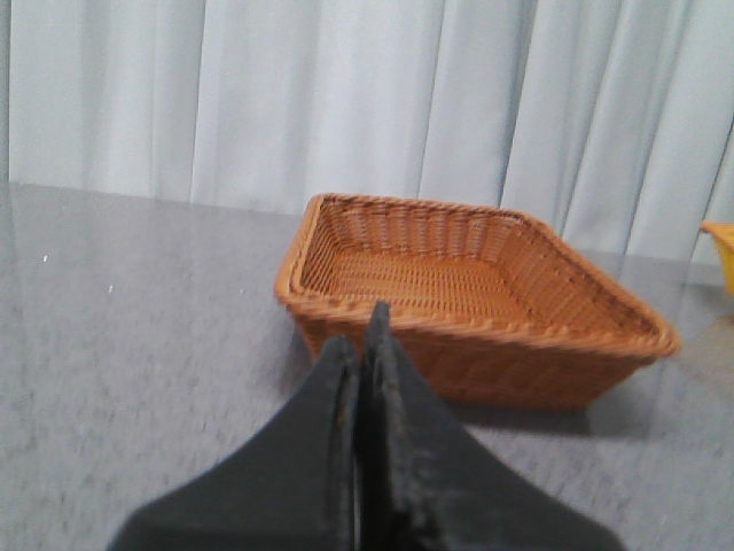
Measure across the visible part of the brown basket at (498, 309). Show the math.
Actual span ~ 23.9 cm
Edge pixels: (276, 280), (673, 328)
Span in pixels = sqrt((673 - 276)**2 + (328 - 280)**2) = 400 px
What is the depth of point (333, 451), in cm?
7.7
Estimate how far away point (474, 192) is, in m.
0.784
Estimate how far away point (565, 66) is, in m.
0.727
